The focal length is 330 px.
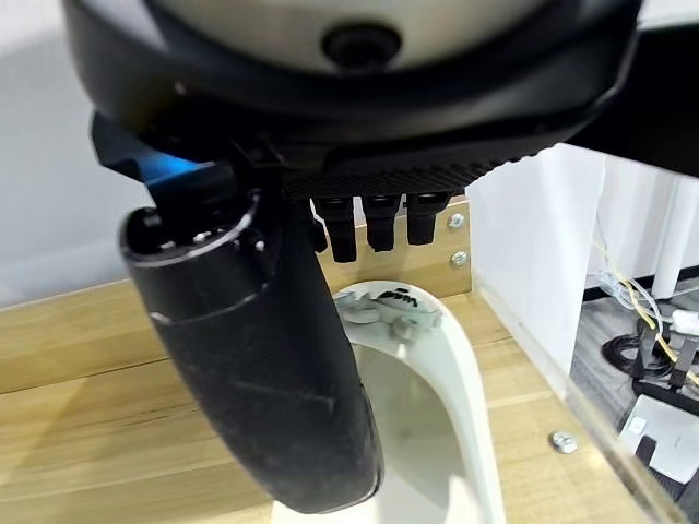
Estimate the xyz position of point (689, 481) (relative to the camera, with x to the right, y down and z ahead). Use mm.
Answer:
(675, 414, 638)

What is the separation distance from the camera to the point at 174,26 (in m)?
0.04

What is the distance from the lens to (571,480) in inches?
6.65

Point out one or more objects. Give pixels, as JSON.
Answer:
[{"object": "slipper", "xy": [421, 405]}]

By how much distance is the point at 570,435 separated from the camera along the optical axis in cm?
18.8

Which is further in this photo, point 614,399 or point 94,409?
point 614,399

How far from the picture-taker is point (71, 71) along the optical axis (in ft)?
0.69

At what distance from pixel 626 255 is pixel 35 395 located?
1209 mm

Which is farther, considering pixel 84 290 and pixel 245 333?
pixel 84 290

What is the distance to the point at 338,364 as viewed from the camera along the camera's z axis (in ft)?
0.24

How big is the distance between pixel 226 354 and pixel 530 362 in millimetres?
238

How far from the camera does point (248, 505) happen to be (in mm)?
210

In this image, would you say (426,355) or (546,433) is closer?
(426,355)

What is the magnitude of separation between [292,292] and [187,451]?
26.1cm

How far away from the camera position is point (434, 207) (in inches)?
4.63

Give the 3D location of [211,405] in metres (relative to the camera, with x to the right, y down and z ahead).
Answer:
(-0.028, 0.027, 0.067)

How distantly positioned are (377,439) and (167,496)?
215 millimetres

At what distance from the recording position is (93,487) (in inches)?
9.78
